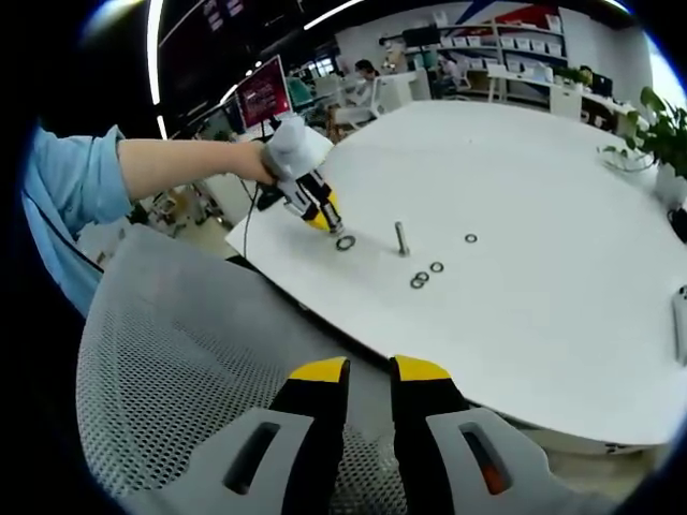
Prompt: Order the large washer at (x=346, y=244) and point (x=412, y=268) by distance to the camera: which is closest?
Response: point (x=412, y=268)

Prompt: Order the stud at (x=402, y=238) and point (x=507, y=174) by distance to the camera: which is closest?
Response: the stud at (x=402, y=238)

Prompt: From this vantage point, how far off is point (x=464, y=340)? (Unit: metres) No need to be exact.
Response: around 0.22 metres

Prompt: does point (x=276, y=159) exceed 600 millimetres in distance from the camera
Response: no

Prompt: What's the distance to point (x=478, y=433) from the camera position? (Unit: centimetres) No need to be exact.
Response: around 5 centimetres

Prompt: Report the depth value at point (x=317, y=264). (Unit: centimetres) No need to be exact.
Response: around 38 centimetres

